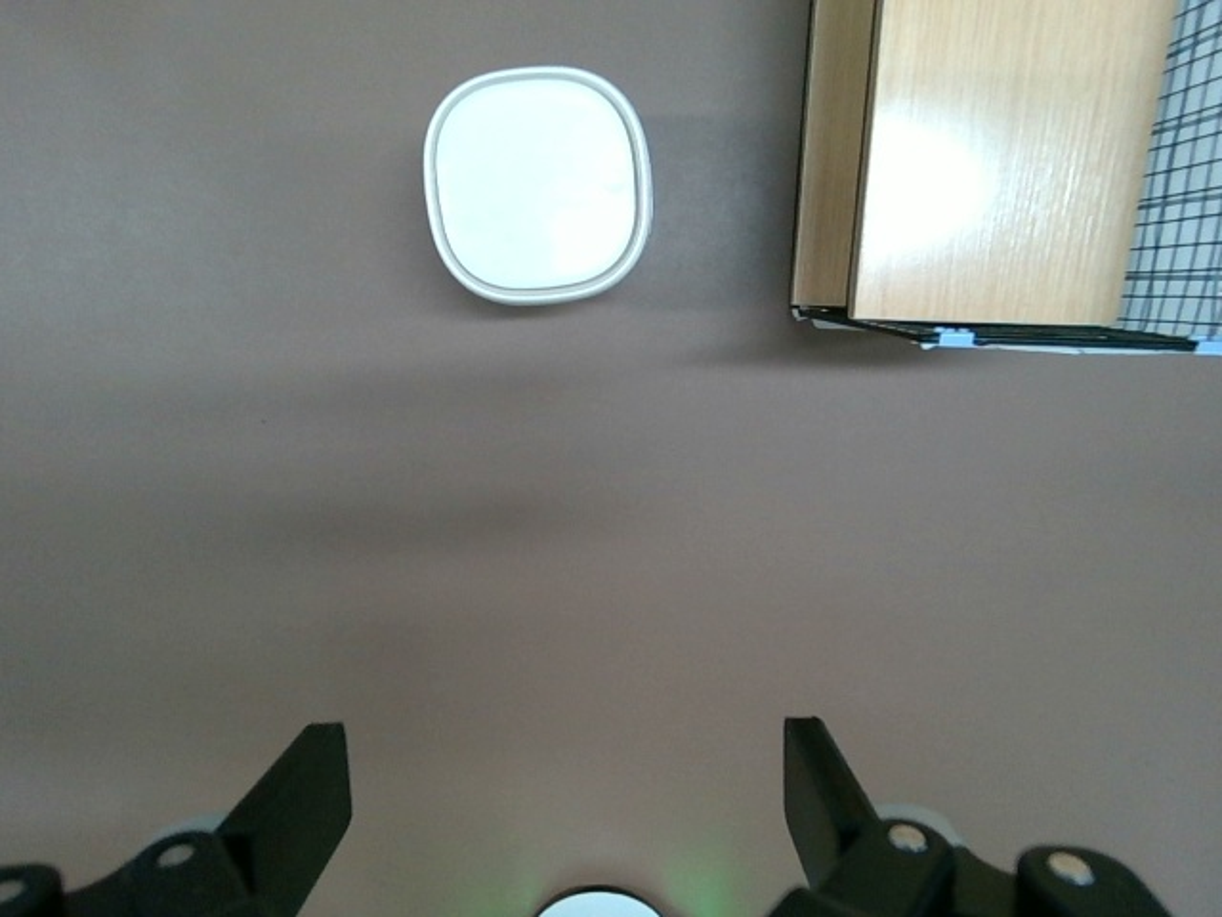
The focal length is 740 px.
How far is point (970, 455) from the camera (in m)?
0.608
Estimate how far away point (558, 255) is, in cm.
43.4
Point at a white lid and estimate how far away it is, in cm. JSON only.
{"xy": [537, 157], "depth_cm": 42.2}
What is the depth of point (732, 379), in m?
0.590
